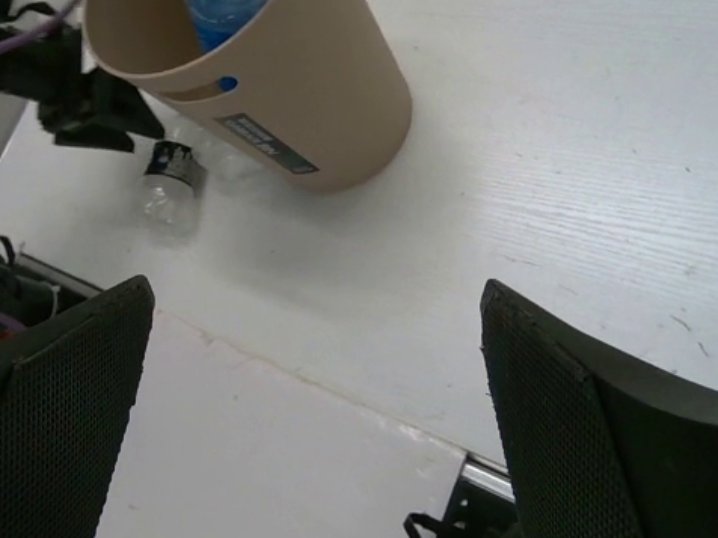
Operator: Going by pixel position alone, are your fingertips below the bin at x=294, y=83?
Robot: yes
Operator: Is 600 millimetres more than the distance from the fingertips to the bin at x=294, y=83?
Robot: yes
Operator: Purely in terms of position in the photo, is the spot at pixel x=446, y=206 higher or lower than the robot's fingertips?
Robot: higher
